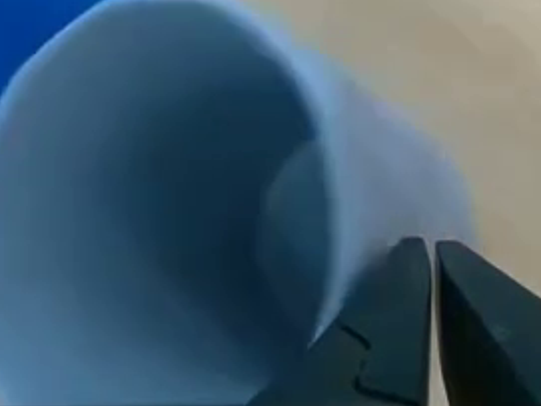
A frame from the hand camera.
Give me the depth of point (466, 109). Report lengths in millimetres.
Point (466, 109) sits about 195 millimetres away.
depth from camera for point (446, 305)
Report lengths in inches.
Close to 3.6 inches.
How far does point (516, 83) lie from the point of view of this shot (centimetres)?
Looks like 18.5 centimetres.
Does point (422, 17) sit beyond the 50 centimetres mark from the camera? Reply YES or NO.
NO
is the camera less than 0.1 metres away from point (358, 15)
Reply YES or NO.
NO
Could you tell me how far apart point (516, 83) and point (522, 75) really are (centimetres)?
Close to 0.3 centimetres.
